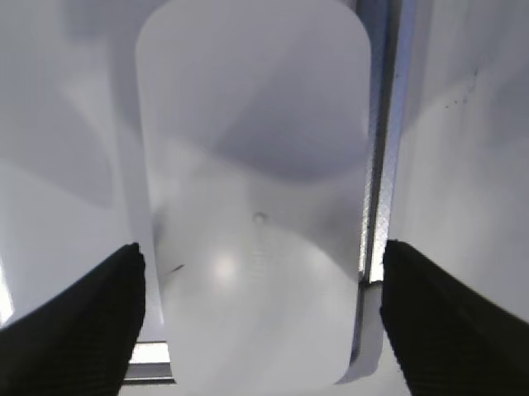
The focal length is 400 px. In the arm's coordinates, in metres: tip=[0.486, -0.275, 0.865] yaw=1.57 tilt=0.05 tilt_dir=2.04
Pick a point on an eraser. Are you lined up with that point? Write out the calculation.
Eraser: at (253, 190)
Where the gripper would land: (261, 259)
Offset right in the image: about -0.002 m
Offset up in the image: about 0.022 m
Image right, in the arm's axes = (cos(yaw), sin(yaw)) = (cos(1.57), sin(1.57)) = (0.001, 1.000)
Image up, in the arm's axes = (-sin(yaw), cos(yaw)) = (-1.000, 0.001)
Move = offset right * image right + offset up * image up = -0.002 * (0.001, 1.000) + 0.022 * (-1.000, 0.001) = (-0.022, -0.002) m
Target = tip + move = (0.486, -0.275) + (-0.022, -0.002) = (0.464, -0.277) m
Distance to move = sqrt((-0.022)^2 + (-0.002)^2) = 0.022 m
Lined up (within 0.02 m)? 0.022 >= 0.02, so no
